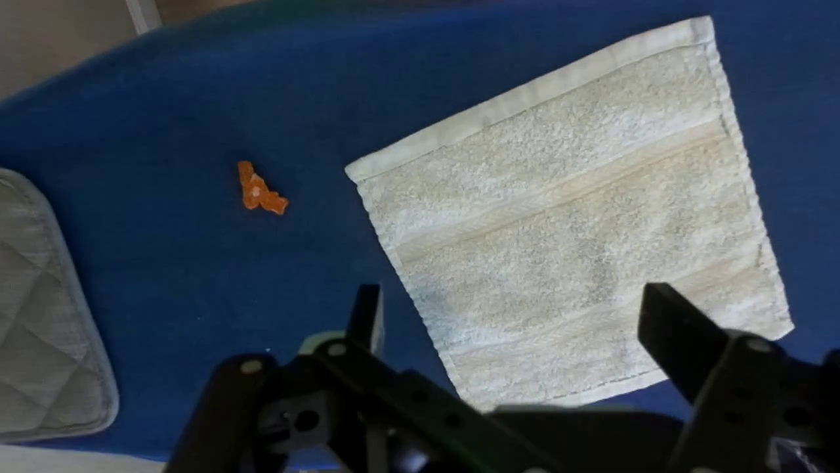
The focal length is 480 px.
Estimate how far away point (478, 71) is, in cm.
29.7
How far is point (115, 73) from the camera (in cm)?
30.3
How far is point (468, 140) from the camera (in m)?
0.304
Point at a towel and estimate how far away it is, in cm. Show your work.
Location: (578, 236)
Edges: (410, 295), (750, 171)
Apparent span = sqrt((750 - 410)**2 + (295 - 171)**2) = 362 px
Real span ~ 23.4 cm
Depth = focal length * real span / apparent span = 480 * 23.4 / 362 = 31.0 cm
